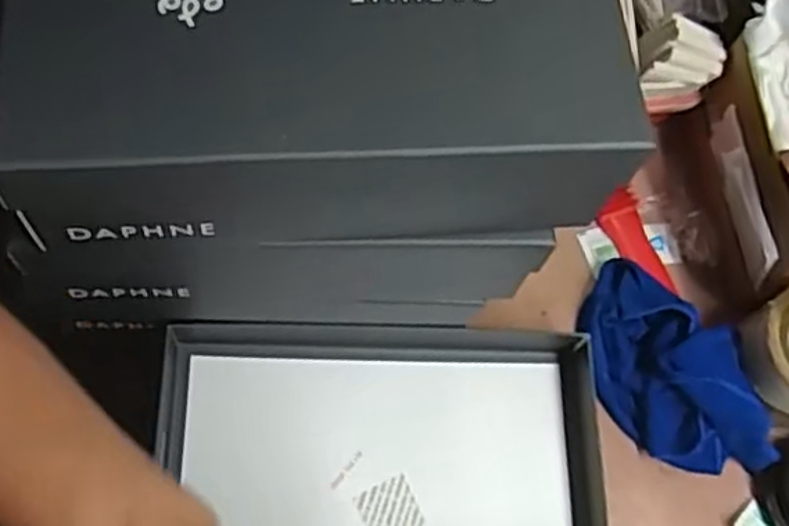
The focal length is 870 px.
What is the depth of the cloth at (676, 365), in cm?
63.6
